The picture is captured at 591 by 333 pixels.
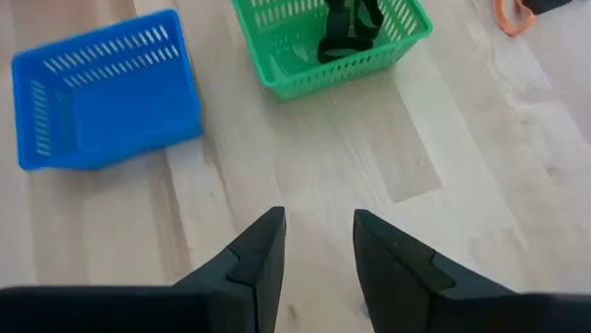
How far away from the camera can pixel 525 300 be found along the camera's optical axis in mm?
39

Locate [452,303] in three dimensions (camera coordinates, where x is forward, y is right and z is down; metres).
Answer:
(0.054, 0.026, 0.023)

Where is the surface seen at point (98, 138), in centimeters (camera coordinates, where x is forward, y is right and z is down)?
(31.5, -19.6, -2.8)

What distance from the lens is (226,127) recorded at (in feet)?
1.033

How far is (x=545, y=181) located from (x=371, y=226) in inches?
11.19

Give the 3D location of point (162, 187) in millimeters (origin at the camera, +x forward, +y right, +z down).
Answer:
(302, -126, 20)

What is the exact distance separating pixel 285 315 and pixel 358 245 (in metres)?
0.200

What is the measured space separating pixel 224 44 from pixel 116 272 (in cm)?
24.7

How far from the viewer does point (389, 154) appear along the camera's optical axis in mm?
301

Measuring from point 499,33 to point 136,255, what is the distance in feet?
1.367

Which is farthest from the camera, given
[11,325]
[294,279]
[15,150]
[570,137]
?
[15,150]

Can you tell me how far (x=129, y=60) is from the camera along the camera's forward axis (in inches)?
12.42

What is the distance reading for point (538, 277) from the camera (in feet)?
0.880

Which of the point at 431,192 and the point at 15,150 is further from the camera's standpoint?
the point at 15,150

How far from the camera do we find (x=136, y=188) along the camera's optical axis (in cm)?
30.3

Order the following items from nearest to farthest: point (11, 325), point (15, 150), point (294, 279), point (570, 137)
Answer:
point (11, 325)
point (294, 279)
point (570, 137)
point (15, 150)

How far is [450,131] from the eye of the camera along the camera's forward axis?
305 millimetres

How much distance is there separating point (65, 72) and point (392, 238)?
0.352 metres

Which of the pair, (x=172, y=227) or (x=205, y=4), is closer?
(x=172, y=227)

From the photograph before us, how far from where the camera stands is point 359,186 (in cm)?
29.5

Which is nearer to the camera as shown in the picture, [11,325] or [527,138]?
[11,325]

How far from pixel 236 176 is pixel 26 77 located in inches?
8.19

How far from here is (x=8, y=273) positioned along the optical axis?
0.941 ft
